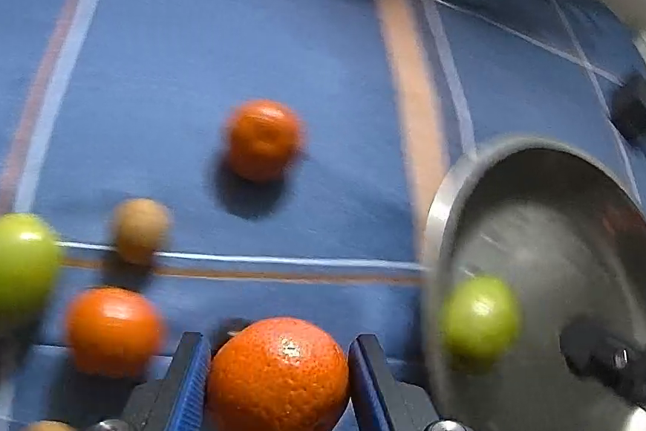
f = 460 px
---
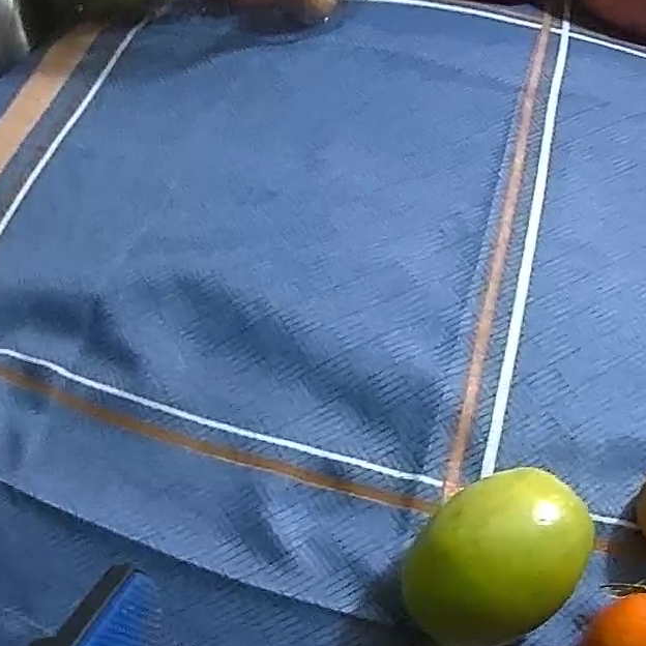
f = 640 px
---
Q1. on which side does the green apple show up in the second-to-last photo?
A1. left

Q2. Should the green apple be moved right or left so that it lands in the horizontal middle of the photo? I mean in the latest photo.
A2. left

